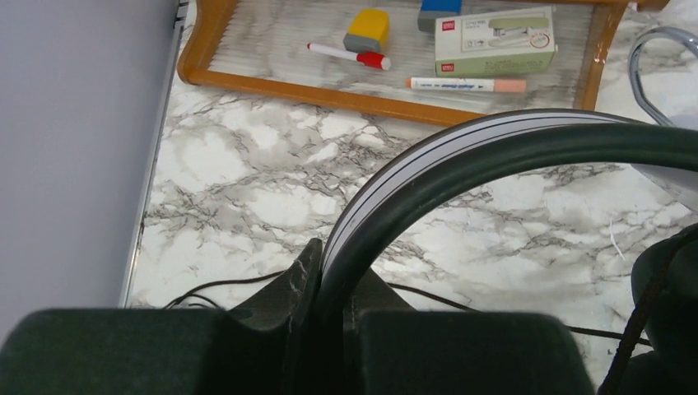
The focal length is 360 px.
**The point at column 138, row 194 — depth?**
0.514 metres

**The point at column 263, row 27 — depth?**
0.505 metres

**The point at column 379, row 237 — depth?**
0.080 metres

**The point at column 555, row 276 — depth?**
0.328 metres

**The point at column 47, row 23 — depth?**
0.409 metres

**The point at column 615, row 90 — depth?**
0.360 metres

